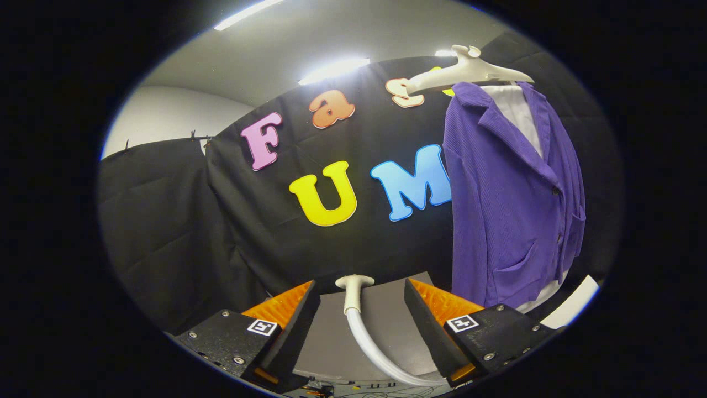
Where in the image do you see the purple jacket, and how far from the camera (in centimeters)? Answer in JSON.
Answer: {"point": [511, 204], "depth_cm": 23.2}
